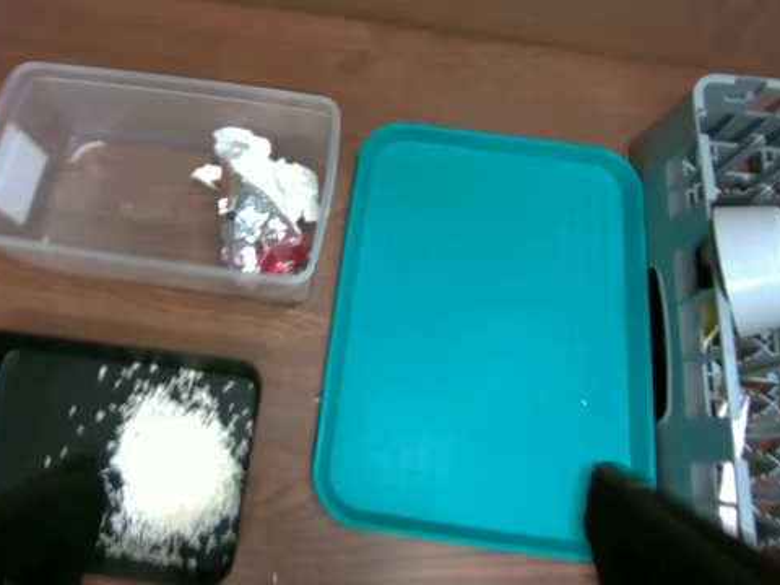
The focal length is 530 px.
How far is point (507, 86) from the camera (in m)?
0.615
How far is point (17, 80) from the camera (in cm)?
49.2
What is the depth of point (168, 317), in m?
0.522
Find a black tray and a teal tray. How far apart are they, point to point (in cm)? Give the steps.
Black tray: at (28, 376), depth ≈ 49.9 cm
Teal tray: at (486, 387), depth ≈ 50.2 cm
Difference in the image plane ≈ 43.7 cm
Depth difference = 50.2 - 49.9 = 0.3 cm
Total distance = sqrt(difference in the image plane^2 + depth difference^2) = sqrt(43.7^2 + 0.3^2) = 43.7 cm
